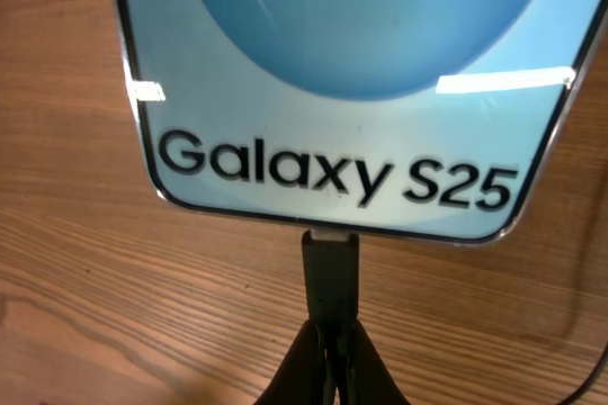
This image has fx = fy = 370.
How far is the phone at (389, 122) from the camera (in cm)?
5.8
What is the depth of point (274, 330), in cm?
32.3
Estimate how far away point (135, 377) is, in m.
0.379
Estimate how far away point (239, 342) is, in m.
0.335
